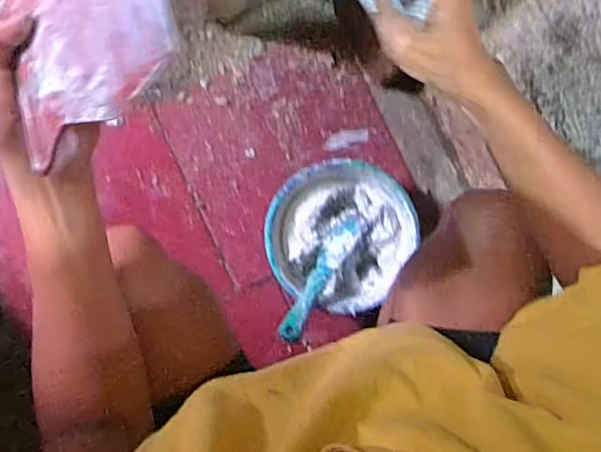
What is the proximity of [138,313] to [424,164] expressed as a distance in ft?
1.757

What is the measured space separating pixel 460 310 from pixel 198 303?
23.2 centimetres

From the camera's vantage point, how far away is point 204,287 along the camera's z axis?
0.506m

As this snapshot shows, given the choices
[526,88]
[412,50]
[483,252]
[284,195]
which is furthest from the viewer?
[284,195]

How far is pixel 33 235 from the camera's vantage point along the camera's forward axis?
37.6 cm

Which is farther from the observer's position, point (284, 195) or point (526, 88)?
point (284, 195)

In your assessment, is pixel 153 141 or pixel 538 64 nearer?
pixel 538 64

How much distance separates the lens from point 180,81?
2.666 ft

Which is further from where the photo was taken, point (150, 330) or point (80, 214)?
point (150, 330)

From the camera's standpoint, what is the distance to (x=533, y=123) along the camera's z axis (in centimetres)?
39.4

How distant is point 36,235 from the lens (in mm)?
376

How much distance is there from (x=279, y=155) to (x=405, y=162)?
185mm

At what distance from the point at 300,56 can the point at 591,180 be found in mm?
522

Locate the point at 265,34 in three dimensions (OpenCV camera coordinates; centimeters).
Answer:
(-5.2, -28.3, 83.1)

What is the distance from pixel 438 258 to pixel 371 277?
265 mm

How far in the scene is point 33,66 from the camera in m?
0.328

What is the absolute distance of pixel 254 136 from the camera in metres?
0.817

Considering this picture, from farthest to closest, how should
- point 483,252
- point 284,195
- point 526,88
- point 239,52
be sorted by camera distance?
point 239,52 > point 284,195 > point 526,88 > point 483,252

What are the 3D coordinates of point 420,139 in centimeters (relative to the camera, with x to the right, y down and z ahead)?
(17.9, -12.9, 83.4)

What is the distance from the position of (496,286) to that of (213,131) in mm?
487

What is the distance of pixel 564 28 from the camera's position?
0.454 m

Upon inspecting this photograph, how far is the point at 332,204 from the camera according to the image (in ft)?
2.556

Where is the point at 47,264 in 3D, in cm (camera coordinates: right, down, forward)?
(-17.2, 2.6, 38.2)
